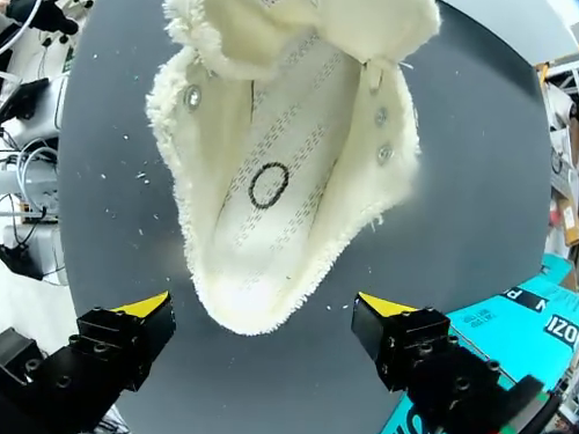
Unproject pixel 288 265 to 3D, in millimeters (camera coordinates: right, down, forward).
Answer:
(0, 34, 168)

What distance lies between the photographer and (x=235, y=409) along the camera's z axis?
0.20 metres

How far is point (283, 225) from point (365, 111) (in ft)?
0.30

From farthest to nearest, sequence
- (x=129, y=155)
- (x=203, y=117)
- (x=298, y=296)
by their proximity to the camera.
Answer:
(x=129, y=155), (x=298, y=296), (x=203, y=117)

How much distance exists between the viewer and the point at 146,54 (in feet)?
0.47

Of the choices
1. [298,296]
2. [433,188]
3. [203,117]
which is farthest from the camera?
[433,188]

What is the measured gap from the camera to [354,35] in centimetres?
8.3

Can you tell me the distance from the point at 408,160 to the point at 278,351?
0.19 m

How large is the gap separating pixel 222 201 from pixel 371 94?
109 mm

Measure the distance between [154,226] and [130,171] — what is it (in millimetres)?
48

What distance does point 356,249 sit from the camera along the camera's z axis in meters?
0.19

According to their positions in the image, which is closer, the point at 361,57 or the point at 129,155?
the point at 361,57

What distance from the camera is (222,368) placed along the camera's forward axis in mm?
190

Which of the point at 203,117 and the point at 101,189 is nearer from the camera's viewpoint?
the point at 203,117

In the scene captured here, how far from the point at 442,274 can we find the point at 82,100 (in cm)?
38.0

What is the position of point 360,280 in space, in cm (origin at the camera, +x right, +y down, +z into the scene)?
(5.9, 5.2, 19.0)

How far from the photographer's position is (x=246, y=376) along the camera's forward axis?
0.637 ft

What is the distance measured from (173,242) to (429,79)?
26.7 cm

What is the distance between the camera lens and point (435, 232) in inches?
7.63

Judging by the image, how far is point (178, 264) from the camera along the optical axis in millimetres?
172

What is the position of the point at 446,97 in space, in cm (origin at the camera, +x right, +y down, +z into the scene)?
(15.6, -11.3, 18.0)

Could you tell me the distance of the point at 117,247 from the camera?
16.4 cm

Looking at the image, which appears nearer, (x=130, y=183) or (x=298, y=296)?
(x=298, y=296)
